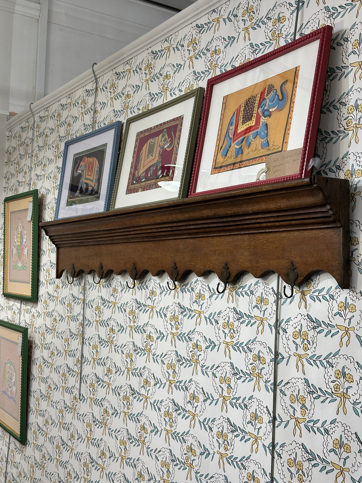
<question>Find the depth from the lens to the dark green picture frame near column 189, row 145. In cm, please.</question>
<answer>about 176.5 centimetres</answer>
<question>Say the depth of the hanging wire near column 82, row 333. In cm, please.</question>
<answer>about 228.3 centimetres</answer>
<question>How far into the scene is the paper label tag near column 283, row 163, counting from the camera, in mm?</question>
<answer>about 1481 millimetres</answer>
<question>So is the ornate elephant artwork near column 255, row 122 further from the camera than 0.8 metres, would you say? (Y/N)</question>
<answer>Y</answer>
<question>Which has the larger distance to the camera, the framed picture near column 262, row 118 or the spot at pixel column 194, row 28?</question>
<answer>the spot at pixel column 194, row 28</answer>
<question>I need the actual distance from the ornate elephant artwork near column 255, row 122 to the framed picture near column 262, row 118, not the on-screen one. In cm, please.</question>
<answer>about 2.3 centimetres</answer>
